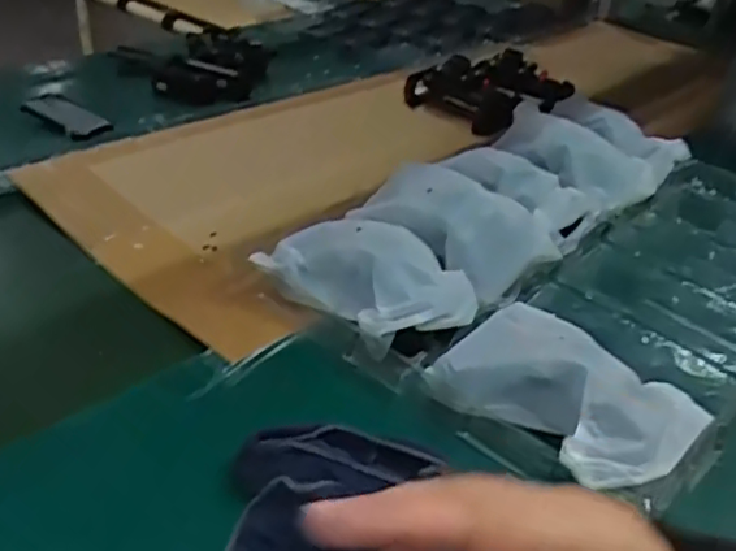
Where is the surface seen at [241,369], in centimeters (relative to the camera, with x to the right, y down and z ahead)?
(-8.8, 6.6, 54.3)

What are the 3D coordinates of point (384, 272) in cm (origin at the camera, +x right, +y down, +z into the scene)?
(1.2, -0.2, 56.4)

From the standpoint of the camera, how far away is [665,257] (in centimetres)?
72.3

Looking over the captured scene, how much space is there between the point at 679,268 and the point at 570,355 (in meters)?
0.281

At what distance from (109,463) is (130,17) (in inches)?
45.43

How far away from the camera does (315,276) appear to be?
594 millimetres

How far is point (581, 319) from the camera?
642 mm

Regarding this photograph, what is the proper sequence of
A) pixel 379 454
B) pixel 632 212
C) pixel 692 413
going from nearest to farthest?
1. pixel 379 454
2. pixel 692 413
3. pixel 632 212

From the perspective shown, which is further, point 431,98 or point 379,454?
point 431,98

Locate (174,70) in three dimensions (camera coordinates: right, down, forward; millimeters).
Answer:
(-236, -250, 952)

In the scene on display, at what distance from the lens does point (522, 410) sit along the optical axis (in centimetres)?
50.7

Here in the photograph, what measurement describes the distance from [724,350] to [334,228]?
0.320m

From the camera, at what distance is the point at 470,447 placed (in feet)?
1.639

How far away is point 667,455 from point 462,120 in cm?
56.1

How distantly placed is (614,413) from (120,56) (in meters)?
0.791

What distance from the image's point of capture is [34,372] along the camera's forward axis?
534mm

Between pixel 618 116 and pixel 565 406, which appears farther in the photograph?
pixel 618 116

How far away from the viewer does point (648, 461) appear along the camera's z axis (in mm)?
474

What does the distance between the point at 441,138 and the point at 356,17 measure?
0.393 meters

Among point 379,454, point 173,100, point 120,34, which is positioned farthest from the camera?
point 120,34

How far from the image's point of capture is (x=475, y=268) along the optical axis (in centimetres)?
60.8

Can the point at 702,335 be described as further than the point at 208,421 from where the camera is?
Yes

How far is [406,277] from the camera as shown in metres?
0.554
